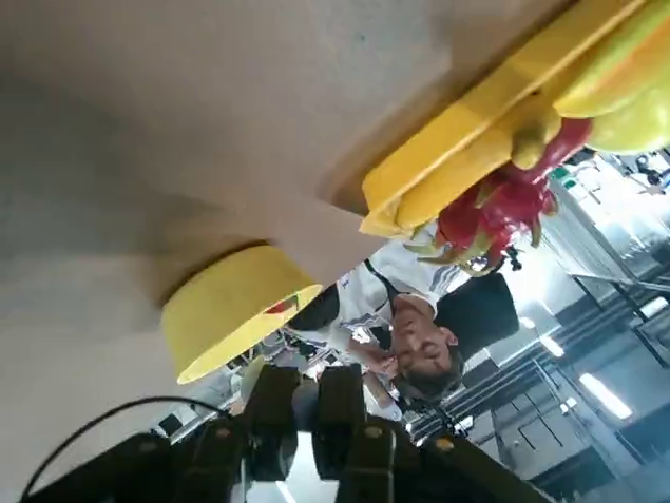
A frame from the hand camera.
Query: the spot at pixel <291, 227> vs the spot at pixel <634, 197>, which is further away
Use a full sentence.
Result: Of the spot at pixel <291, 227> and the spot at pixel <634, 197>, the one farther from the camera is the spot at pixel <634, 197>.
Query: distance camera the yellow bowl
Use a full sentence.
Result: The image puts the yellow bowl at a depth of 239 millimetres.
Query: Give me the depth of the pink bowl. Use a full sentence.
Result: I'd need a view that shows the pink bowl, and this one doesn't.
